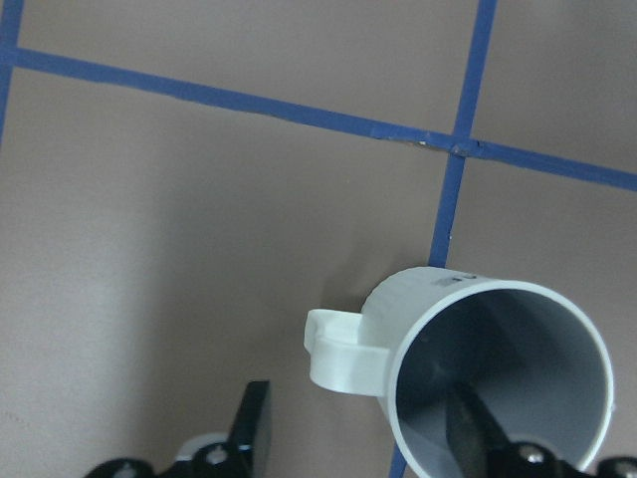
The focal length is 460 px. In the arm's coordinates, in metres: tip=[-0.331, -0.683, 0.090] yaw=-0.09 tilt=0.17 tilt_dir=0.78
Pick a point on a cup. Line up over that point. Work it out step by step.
Cup: at (560, 360)
Spot straight below the gripper: (354, 401)
Gap right in the picture ≈ 0.089 m
Gap up in the picture ≈ 0.007 m
Picture right, in the arm's axes = (cos(yaw), sin(yaw)) = (cos(-0.09), sin(-0.09)) = (0.996, -0.090)
Picture up, in the arm's axes = (-sin(yaw), cos(yaw)) = (0.090, 0.996)
Move = gap right * picture right + gap up * picture up = 0.089 * (0.996, -0.090) + 0.007 * (0.090, 0.996) = (0.089, -0.001) m
Target = tip + move = (-0.331, -0.683) + (0.089, -0.001) = (-0.242, -0.684) m
Distance to move = sqrt(0.089^2 + (-0.001)^2) = 0.089 m
Lined up to begin with (within 0.02 m)? 0.089 >= 0.02, so no
